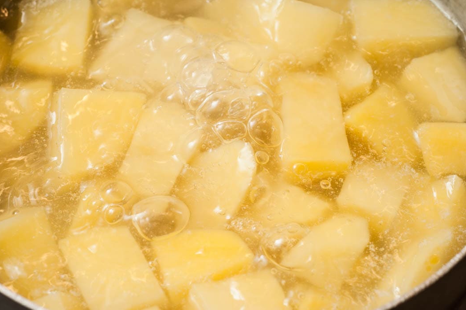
Input: What distance separates the cubed potato at (400,25) from the camera? Answer in mm. Format: JSON
Output: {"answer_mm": 360}
Input: How wide does the air bubble at (160,217) measure? Answer in mm. Format: JSON
Output: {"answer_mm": 21}
Input: how far away is the air bubble at (160,217) from the camera in this shot
Answer in mm. Format: JSON
Output: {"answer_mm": 308}
